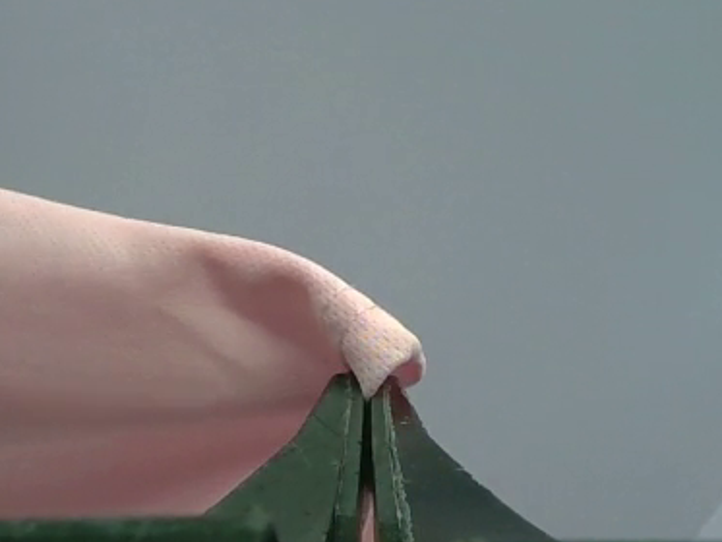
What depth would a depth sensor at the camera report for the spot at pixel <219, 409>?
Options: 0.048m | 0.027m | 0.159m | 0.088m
0.159m
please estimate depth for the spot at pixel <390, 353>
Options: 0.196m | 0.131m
0.131m
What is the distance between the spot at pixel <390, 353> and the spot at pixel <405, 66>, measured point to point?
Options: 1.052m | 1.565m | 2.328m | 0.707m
0.707m
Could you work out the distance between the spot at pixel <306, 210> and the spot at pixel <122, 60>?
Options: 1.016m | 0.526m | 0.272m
0.272m
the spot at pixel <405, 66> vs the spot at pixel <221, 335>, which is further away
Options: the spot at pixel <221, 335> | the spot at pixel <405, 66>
the spot at pixel <405, 66>
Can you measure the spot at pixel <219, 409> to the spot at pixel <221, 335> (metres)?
0.016m
